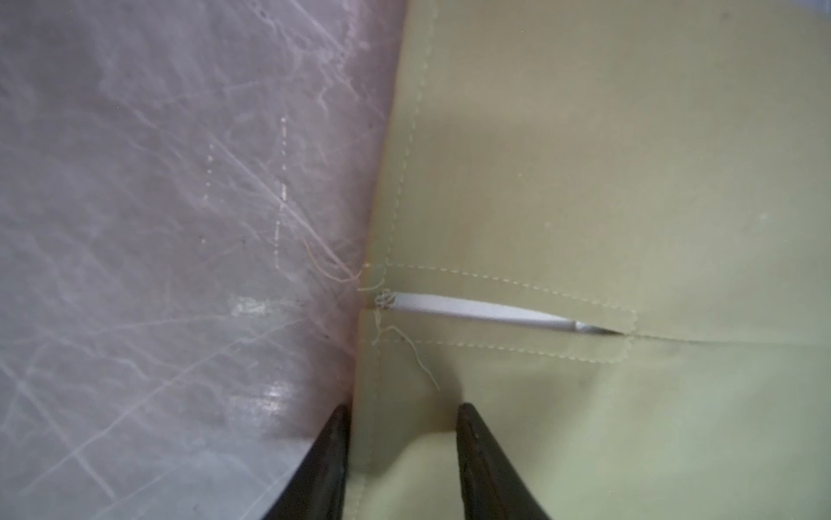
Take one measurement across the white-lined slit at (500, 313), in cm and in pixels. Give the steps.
Physical span ≈ 7.0 cm
Endpoints: (376, 298), (587, 324)
Apparent span = sqrt((587 - 376)^2 + (324 - 298)^2) = 213 px
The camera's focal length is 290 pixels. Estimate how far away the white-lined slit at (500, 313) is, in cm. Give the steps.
Distance from the camera = focal length * physical span / apparent span = 290 * 7.0 / 213 = 9.5 cm
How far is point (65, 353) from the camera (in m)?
0.084
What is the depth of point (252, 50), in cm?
7.8
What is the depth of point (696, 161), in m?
0.085
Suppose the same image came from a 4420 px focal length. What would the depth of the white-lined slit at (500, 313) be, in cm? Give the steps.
Distance from the camera = focal length * physical span / apparent span = 4420 * 7.0 / 213 = 145.3 cm
